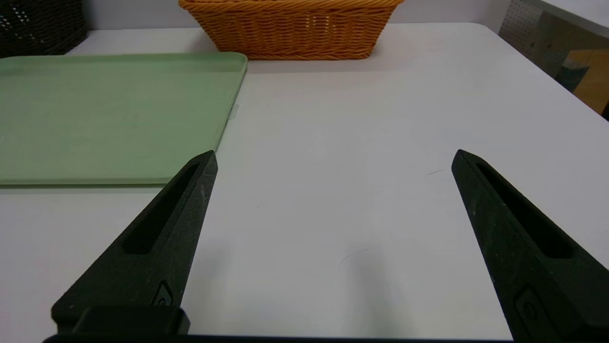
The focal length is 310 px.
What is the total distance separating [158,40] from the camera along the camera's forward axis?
0.53 meters

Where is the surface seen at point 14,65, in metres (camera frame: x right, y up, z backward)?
(-0.424, 0.156, -0.445)

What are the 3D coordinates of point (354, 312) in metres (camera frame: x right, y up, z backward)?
(0.028, -0.082, -0.180)

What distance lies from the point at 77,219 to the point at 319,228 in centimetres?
18.8

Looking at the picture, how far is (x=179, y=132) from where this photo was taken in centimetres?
31.8

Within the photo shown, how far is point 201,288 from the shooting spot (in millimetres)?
195

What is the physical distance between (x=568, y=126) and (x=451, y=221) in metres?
0.20

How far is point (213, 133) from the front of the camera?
1.036 ft

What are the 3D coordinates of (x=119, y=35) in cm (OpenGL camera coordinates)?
(-34.4, 25.4, -56.1)

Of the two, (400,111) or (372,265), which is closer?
(372,265)

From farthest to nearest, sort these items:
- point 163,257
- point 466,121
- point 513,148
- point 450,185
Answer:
point 466,121, point 513,148, point 450,185, point 163,257

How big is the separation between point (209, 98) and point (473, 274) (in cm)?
32.0

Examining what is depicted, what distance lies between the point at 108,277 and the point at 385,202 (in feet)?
0.67

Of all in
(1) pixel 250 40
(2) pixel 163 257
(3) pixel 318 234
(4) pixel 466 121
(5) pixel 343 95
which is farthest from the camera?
(1) pixel 250 40

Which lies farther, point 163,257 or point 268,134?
point 268,134

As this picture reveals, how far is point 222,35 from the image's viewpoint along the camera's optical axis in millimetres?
425

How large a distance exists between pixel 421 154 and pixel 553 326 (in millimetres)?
232

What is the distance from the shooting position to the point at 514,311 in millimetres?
79

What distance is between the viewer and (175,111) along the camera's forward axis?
34.8 cm

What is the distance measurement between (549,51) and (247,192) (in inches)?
37.65

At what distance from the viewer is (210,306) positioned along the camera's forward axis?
0.610ft

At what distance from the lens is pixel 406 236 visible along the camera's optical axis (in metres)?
0.22
